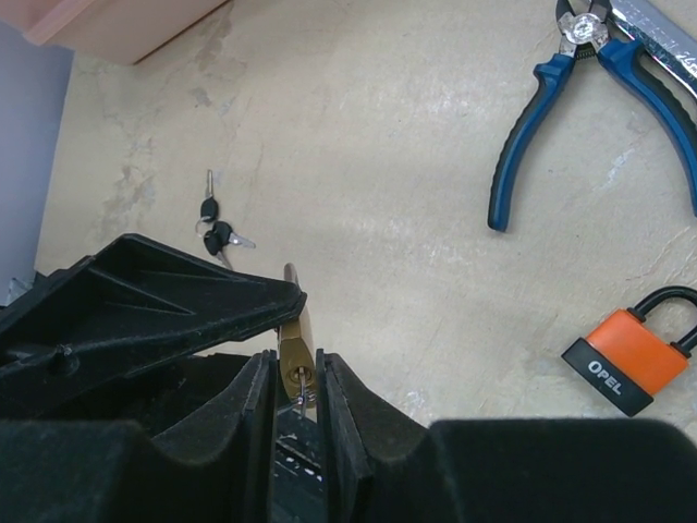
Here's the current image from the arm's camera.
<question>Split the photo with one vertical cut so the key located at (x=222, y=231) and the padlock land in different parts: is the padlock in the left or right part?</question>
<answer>Right</answer>
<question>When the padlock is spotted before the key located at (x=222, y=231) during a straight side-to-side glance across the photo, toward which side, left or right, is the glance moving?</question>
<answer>Left</answer>
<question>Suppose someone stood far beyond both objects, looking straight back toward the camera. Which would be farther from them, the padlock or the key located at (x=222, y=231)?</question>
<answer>The padlock</answer>
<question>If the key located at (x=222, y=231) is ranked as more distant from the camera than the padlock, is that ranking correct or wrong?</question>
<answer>Correct</answer>
